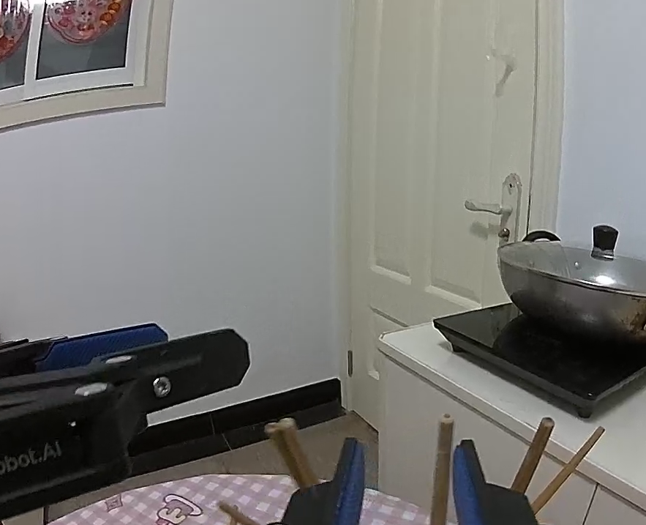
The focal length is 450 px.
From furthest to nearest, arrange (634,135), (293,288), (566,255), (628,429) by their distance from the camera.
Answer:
(293,288) → (634,135) → (566,255) → (628,429)

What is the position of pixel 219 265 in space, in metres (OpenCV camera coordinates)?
(-0.382, 0.003, 1.639)

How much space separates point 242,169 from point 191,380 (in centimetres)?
155.8

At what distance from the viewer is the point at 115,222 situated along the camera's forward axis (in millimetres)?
1456

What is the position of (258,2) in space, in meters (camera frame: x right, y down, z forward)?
(-0.280, -0.981, 1.496)

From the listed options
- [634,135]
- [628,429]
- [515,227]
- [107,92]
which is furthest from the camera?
[107,92]

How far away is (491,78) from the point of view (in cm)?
102.8

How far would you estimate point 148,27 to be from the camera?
1.39 meters

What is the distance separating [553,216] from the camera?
90.1cm

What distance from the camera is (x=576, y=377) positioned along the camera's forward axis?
45.0 cm

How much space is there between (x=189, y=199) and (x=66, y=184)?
1.506ft

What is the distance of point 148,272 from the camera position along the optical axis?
1531mm

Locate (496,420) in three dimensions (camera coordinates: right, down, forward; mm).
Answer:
(196, 178, 465)

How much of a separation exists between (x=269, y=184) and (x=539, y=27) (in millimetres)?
1077

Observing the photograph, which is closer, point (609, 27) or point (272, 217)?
point (609, 27)

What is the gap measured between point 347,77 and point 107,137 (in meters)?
0.90

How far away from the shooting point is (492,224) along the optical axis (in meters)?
1.07

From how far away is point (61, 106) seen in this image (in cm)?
130.7

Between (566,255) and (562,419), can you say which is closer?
(562,419)

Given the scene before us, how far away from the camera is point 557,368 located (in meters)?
0.47

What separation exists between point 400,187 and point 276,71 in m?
0.66

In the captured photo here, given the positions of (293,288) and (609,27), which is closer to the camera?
(609,27)

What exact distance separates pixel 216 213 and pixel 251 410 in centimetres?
79.4
